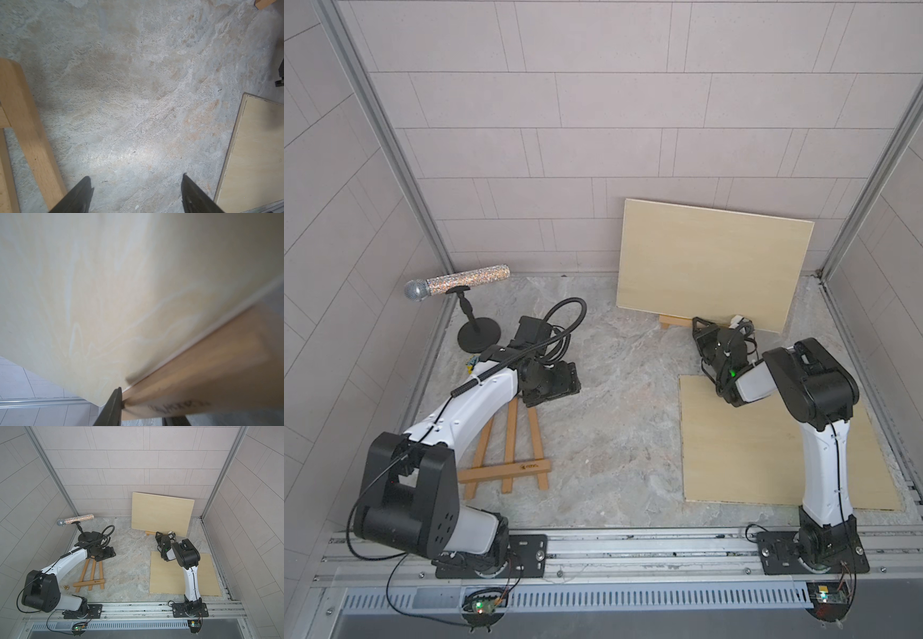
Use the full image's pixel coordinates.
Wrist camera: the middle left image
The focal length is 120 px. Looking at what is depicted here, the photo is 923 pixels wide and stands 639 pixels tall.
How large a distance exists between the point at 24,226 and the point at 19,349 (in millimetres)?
133

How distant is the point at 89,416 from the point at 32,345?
2.451 feet

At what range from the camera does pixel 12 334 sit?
107 mm

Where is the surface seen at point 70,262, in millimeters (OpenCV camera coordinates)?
(-28, -21, 48)

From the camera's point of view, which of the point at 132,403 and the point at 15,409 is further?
the point at 15,409

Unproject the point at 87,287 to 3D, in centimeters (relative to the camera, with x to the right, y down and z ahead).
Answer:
(-2.4, -1.3, 5.2)

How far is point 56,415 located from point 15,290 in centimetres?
79.5

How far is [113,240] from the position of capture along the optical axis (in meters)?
0.041

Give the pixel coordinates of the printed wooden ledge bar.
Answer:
[216,369]

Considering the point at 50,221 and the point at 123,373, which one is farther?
the point at 123,373

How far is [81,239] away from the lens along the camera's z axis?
0.140 feet

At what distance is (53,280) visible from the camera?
0.056 m

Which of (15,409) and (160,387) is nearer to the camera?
(160,387)

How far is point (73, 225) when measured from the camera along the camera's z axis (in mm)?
41

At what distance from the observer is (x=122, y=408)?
0.290ft

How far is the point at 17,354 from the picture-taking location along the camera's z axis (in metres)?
0.138

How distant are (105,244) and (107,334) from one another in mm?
42

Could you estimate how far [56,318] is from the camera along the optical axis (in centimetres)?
7.2
